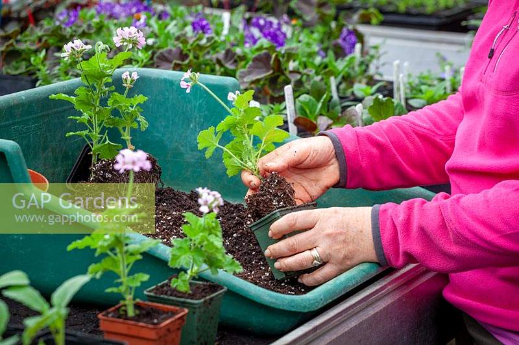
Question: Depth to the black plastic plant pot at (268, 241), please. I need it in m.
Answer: 1.432 m

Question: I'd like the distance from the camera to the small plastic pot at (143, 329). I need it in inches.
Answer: 44.9 in

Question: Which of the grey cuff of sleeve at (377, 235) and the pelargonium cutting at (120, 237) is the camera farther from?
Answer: The grey cuff of sleeve

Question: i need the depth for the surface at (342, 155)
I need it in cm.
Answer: 159.2 cm

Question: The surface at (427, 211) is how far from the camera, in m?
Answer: 1.368 m

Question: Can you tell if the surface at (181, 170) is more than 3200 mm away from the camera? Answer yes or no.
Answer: No

